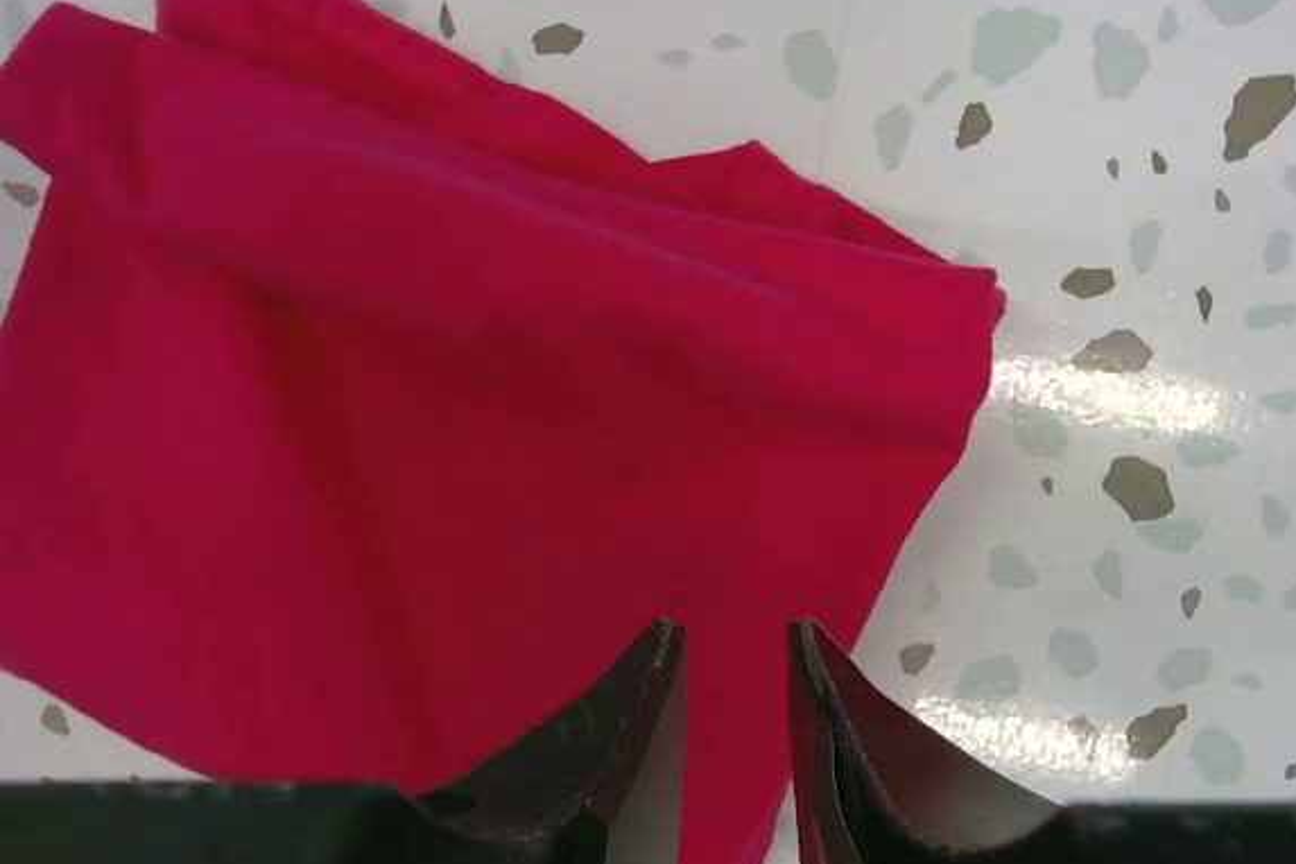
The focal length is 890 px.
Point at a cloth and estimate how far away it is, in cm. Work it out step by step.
Location: (403, 383)
Edges: (31, 255), (859, 632)
Size in pixels = sqrt((859 - 31)^2 + (632 - 255)^2) = 910 px
Actual size: about 22.9 cm
Distance = focal length * actual size / size in pixels = 890 * 22.9 / 910 = 22.4 cm
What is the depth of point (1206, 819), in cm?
3.3
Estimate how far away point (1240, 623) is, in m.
0.25
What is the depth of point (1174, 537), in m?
0.25
